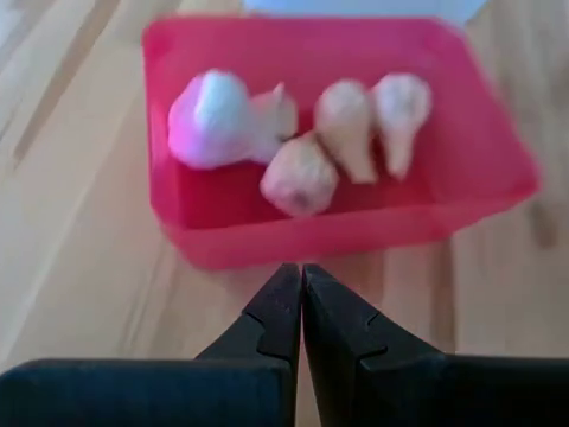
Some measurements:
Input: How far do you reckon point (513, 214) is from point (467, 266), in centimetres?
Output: 5.9 centimetres.
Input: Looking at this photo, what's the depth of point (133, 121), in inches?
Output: 9.6 inches.
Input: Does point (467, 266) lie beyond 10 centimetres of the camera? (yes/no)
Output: Yes.
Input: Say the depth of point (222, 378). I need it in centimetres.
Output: 3.4 centimetres.
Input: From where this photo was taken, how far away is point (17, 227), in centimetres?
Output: 20.0 centimetres.
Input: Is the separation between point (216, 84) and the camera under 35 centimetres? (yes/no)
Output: Yes.
